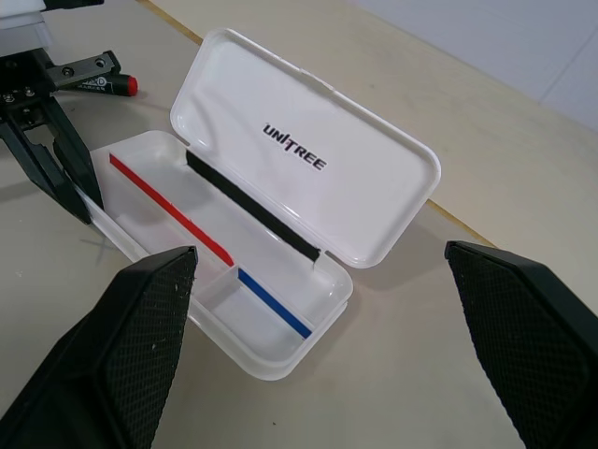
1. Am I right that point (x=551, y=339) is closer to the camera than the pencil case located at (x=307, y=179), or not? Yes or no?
Yes
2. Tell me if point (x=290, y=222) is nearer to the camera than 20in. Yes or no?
Yes
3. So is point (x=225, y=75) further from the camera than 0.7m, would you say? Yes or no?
No
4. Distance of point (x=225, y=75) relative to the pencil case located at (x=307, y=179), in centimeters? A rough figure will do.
Approximately 10cm.
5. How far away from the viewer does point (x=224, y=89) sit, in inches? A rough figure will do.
About 11in from the camera.
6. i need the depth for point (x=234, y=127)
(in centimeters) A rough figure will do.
The camera is 28cm from point (x=234, y=127).
